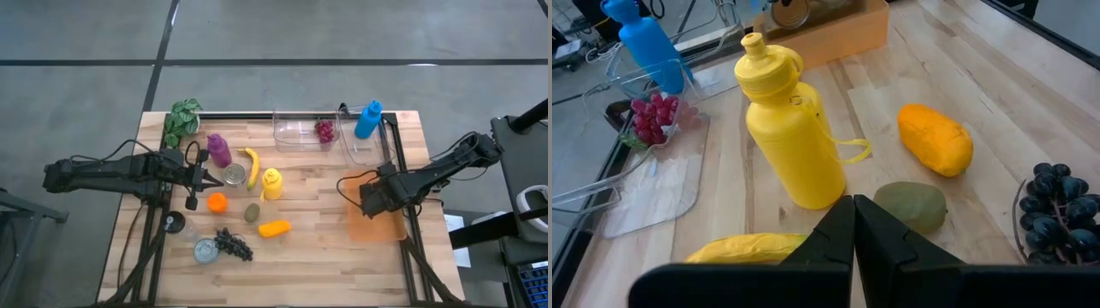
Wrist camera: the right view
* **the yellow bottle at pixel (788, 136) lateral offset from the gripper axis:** 4 centimeters left
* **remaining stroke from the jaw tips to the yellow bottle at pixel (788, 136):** 13 centimeters
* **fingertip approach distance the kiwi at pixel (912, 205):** 13 centimeters
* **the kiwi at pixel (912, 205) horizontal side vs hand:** right
